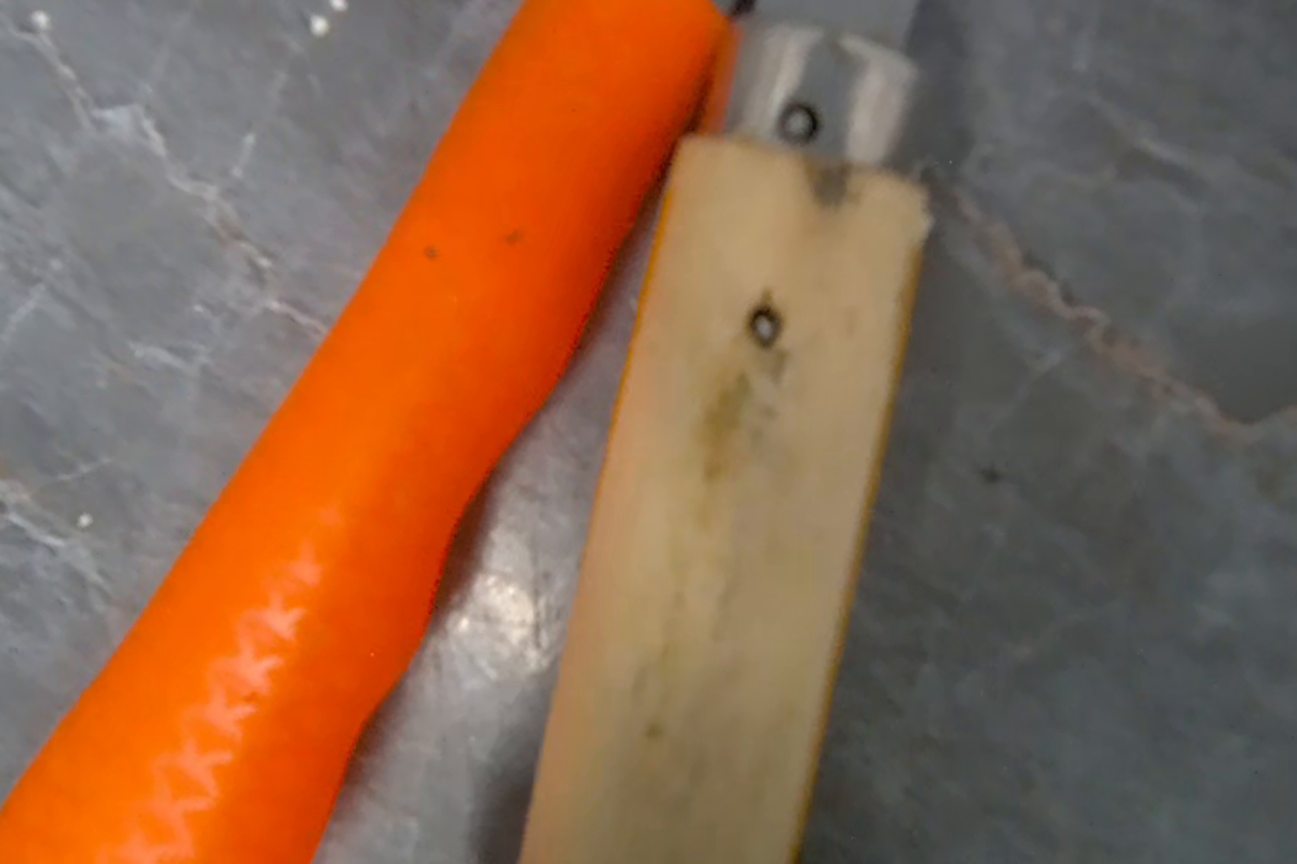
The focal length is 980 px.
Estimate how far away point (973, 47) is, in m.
0.08
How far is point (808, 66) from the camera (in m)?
0.08
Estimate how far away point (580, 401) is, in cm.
9.3
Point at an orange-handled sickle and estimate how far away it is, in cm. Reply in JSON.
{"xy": [147, 850], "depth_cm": 8.7}
